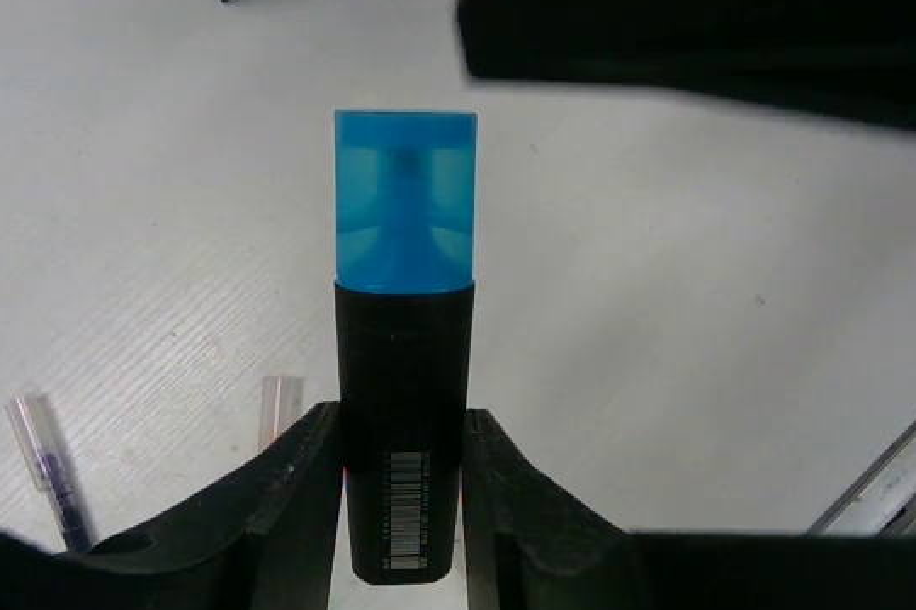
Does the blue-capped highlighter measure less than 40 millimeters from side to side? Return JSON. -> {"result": true}
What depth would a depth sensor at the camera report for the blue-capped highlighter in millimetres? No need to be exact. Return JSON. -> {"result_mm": 117}
